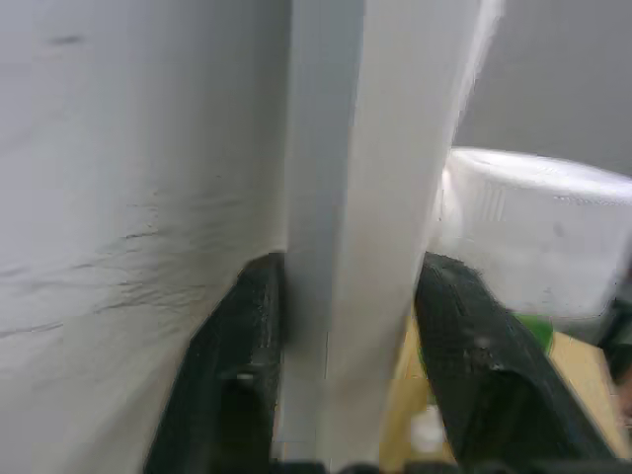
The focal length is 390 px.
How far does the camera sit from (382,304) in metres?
0.080

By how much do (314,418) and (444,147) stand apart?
67 mm

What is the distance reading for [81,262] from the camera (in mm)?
86

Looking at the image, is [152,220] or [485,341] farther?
[152,220]

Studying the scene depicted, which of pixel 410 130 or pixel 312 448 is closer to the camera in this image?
pixel 410 130

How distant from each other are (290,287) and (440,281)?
0.030 m

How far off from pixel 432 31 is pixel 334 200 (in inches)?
1.23

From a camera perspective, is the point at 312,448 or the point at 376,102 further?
the point at 312,448

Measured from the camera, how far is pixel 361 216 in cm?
7.1

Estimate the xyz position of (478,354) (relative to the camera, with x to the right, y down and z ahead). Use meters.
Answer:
(0.027, 0.020, 0.062)

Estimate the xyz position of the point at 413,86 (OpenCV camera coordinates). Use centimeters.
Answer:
(1.6, -2.4, 6.4)

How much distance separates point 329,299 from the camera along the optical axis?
78mm

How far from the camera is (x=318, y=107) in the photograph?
0.066 meters

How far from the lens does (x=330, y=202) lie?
0.230 feet

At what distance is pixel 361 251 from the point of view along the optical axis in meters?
0.075

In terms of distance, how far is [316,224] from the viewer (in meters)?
0.073

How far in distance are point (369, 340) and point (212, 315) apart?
1.34 inches

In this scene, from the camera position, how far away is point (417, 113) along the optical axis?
0.065 m

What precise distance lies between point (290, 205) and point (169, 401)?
0.039 meters

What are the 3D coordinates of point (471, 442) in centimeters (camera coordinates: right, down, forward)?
(2.7, 3.6, 6.5)
